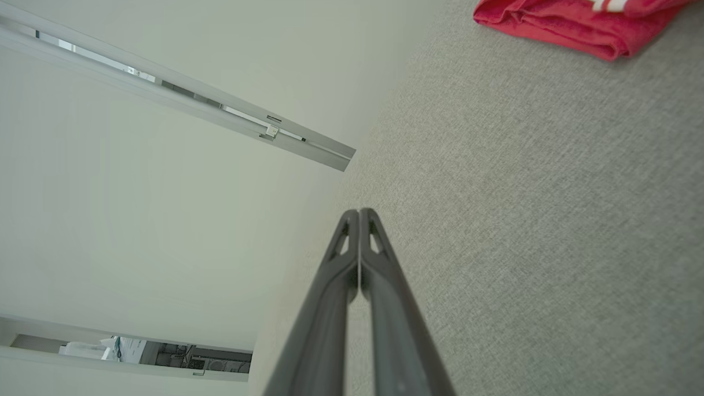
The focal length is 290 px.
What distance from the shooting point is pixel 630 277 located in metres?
0.12

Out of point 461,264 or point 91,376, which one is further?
point 91,376

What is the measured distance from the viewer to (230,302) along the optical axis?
3.455 feet

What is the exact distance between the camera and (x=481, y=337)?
165 millimetres

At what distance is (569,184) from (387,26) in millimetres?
609

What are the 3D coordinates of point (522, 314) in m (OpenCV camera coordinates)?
(0.090, 0.061, 0.150)

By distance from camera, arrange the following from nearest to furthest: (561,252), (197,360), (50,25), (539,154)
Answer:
(561,252)
(539,154)
(50,25)
(197,360)

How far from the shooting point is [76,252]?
33.35 inches

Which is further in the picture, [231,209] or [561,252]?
[231,209]

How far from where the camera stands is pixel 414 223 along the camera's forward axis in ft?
0.81

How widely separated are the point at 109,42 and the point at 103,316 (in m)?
0.97

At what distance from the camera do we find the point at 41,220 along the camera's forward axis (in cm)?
77.2

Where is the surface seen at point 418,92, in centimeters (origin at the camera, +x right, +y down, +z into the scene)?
(7.7, -12.1, 32.8)

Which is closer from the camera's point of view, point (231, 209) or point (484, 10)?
point (484, 10)

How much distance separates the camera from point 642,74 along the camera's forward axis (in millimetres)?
132

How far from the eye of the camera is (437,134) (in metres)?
0.26

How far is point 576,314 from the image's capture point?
130 millimetres

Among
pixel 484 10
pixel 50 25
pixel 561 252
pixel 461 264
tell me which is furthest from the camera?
pixel 50 25

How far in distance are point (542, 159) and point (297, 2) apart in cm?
61.0

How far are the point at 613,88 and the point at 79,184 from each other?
1047mm

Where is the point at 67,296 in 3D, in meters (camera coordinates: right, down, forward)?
(-0.981, 0.341, 0.937)

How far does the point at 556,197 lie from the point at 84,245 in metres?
1.16

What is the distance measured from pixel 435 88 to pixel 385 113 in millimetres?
111
